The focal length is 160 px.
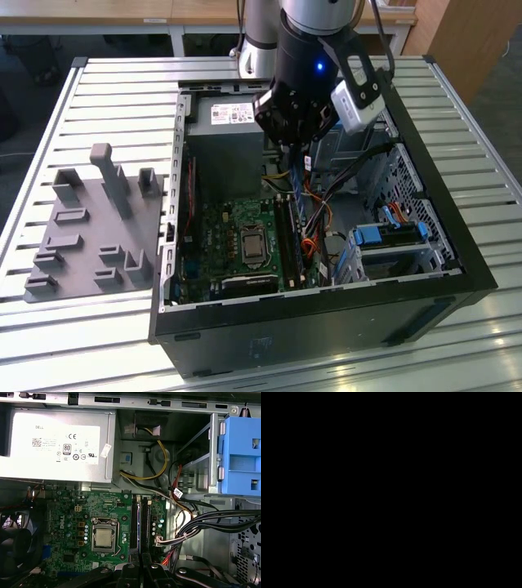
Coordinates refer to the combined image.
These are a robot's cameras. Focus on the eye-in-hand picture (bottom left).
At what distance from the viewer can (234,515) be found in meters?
0.220

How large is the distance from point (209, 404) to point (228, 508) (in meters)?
0.183

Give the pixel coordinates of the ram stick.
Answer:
(141,528)

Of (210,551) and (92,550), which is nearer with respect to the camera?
(92,550)

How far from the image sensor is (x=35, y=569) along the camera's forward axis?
28.7cm

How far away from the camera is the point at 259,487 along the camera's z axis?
0.163 m

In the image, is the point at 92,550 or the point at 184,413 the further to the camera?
the point at 92,550

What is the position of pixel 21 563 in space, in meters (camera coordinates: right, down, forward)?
(-0.149, 0.098, 0.220)

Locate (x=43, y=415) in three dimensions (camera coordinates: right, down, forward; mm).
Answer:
(-96, -85, 178)

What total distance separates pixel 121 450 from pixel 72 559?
9.25 inches

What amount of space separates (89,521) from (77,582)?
0.231 metres

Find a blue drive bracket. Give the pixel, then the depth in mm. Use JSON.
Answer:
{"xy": [240, 453], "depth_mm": 164}

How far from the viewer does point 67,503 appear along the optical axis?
1.038ft

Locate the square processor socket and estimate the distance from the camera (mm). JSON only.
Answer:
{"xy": [103, 539], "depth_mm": 310}

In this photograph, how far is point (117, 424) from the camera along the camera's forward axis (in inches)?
7.41

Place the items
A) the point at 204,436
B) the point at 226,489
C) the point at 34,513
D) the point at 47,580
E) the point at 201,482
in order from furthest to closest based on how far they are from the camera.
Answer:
the point at 201,482, the point at 47,580, the point at 34,513, the point at 204,436, the point at 226,489

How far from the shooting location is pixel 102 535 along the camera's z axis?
0.310 meters

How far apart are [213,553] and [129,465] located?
25.1 cm

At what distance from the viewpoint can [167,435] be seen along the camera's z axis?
10.77 inches

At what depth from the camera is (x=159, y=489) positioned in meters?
0.313
